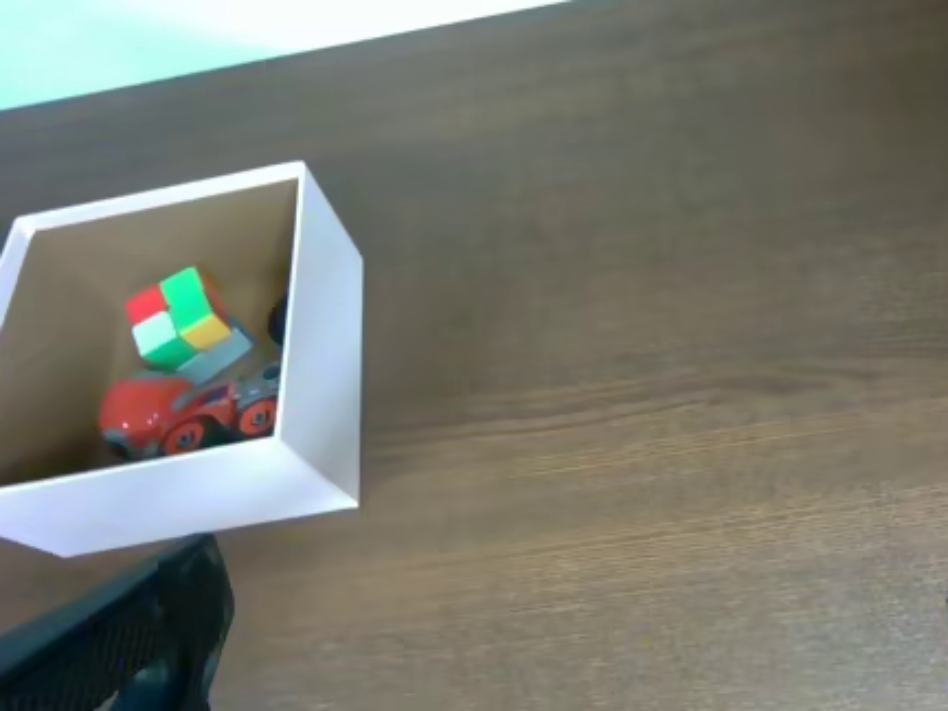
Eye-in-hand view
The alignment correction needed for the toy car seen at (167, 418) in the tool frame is 23.9 centimeters to the left and 15.6 centimeters down.
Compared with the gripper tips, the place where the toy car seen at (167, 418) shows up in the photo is higher.
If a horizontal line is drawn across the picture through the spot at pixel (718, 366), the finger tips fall below it.
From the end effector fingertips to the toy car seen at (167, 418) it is 39.8 centimeters.
